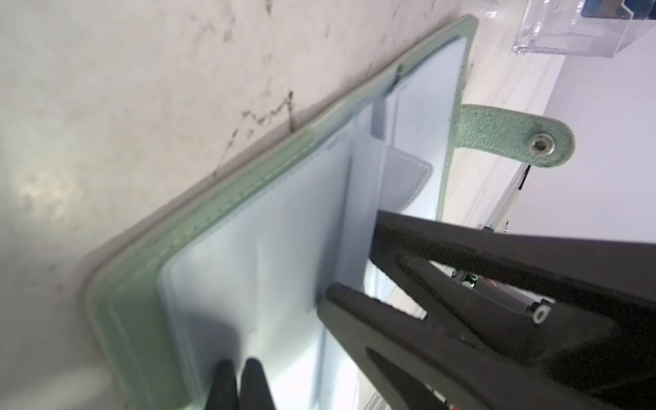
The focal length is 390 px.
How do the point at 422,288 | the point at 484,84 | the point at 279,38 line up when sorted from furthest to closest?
1. the point at 484,84
2. the point at 422,288
3. the point at 279,38

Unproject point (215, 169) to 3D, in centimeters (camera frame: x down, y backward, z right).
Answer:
(-0.6, -6.6, -2.0)

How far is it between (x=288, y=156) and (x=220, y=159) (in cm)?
1.8

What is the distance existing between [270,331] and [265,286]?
0.016 meters

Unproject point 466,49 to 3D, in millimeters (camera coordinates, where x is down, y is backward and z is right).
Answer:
(-52, -148, 47)

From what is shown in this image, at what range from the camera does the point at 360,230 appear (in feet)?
0.392

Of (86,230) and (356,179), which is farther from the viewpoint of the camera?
(356,179)

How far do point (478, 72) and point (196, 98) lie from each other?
16.4 cm

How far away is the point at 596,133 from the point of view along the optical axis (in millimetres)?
654

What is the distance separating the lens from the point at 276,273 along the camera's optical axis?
9.6 centimetres

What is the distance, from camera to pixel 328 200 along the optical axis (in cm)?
10.4

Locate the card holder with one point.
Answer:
[134, 317]

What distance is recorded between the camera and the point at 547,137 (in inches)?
7.24

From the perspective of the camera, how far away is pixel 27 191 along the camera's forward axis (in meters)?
0.040

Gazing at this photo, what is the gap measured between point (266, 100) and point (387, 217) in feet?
0.220

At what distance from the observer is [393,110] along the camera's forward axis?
112 millimetres

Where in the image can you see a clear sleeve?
[248, 286]

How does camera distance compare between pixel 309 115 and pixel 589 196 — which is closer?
pixel 309 115

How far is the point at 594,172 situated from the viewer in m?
0.680
